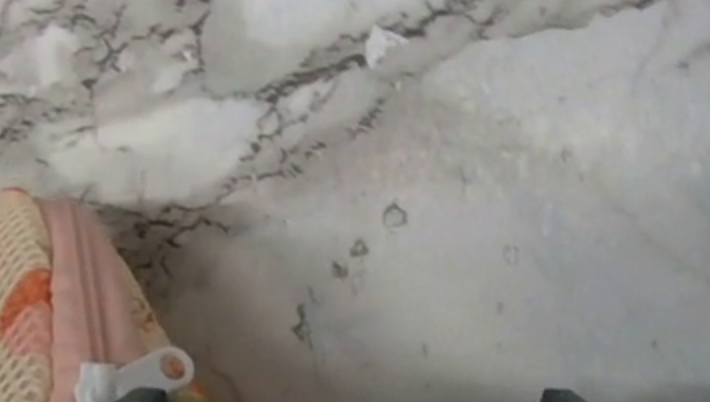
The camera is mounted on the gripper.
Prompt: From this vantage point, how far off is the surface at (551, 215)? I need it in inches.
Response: around 6.7 inches

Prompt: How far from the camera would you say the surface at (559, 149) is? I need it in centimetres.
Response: around 17.0 centimetres

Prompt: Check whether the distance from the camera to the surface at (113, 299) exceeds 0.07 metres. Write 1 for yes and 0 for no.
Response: 1

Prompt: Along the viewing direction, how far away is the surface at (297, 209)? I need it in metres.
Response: around 0.205 metres

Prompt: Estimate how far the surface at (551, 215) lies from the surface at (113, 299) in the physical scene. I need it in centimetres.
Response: around 8.7 centimetres

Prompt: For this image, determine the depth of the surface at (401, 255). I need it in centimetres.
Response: around 19.0 centimetres

